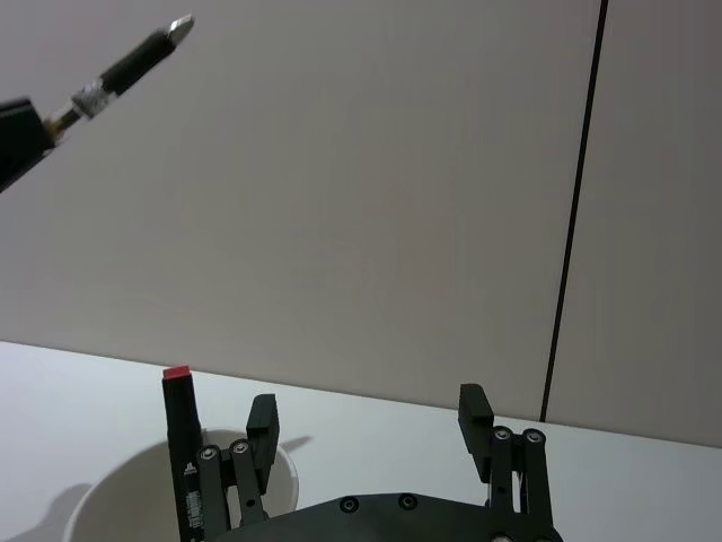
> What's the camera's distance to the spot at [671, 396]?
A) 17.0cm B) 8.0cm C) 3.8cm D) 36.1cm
D) 36.1cm
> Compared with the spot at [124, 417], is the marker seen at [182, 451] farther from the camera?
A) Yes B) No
B) No
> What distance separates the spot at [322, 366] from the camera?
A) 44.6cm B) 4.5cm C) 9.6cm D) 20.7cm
A) 44.6cm
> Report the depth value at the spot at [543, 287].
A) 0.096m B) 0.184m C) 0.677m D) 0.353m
D) 0.353m
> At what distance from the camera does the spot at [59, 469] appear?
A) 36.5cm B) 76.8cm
A) 36.5cm
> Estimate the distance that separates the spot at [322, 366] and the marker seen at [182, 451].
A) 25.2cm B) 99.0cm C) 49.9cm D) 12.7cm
A) 25.2cm
